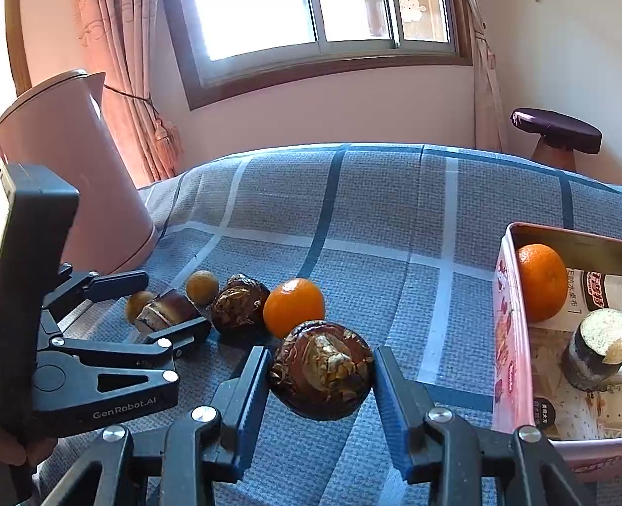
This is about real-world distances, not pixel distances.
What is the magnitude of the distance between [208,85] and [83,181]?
0.868 metres

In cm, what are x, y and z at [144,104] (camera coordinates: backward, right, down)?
(-74.4, -48.7, -44.5)

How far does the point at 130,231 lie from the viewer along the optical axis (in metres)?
0.294

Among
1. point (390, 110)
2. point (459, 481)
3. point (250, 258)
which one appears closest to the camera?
point (459, 481)

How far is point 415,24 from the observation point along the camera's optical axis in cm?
140.6

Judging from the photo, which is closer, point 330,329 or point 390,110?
point 330,329

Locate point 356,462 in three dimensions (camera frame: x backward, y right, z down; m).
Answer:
(-0.118, 0.021, 0.095)

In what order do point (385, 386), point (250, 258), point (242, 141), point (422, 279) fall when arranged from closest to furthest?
point (385, 386) < point (422, 279) < point (250, 258) < point (242, 141)

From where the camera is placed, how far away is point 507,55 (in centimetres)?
158.2

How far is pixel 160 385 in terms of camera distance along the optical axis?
0.393ft

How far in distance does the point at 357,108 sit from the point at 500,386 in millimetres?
1405

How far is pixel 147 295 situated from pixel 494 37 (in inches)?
101.30

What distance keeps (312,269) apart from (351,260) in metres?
0.031

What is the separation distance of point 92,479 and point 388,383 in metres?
0.092

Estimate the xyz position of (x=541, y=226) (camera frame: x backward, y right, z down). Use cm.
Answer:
(-16.1, 14.9, -2.0)

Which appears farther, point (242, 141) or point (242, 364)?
point (242, 141)

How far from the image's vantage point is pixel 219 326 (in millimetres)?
191

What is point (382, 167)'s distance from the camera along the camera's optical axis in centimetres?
25.9

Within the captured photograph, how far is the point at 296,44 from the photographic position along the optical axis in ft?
3.530

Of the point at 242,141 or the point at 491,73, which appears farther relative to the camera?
the point at 491,73

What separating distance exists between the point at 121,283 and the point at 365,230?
19.5 cm

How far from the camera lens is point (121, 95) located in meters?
0.693

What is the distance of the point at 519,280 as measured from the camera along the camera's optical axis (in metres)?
0.130
